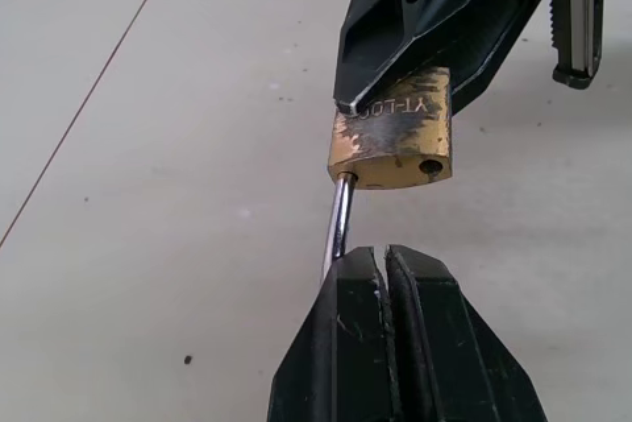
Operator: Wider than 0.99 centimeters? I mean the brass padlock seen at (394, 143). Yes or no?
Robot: Yes
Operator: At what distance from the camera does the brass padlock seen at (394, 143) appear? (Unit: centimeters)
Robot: Approx. 9.8 centimeters
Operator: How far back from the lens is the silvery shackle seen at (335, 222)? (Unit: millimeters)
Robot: Approx. 108 millimeters
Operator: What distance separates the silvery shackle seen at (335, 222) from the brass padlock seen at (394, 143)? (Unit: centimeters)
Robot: Approx. 2.1 centimeters
